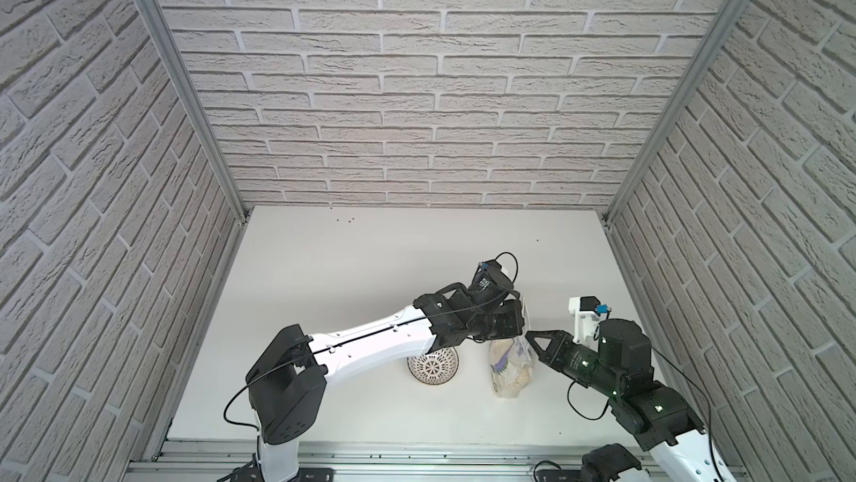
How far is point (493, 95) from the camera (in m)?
0.959
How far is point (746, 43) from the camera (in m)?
0.778
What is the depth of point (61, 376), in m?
0.616
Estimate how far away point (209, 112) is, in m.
0.998
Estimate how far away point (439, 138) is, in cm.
105.3
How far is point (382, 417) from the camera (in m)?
0.852
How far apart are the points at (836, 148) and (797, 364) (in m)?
0.359
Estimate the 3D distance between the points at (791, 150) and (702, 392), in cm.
53.7
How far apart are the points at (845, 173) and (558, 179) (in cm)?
61.7
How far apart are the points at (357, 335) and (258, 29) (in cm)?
72.7
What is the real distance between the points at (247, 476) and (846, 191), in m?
1.127
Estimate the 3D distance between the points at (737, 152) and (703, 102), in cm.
16.8
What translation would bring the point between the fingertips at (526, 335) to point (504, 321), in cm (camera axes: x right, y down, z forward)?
-6.2, -4.0, -7.4
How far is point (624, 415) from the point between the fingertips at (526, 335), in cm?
24.1
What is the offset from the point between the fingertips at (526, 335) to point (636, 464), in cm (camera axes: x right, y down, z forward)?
14.8, 19.0, -11.4
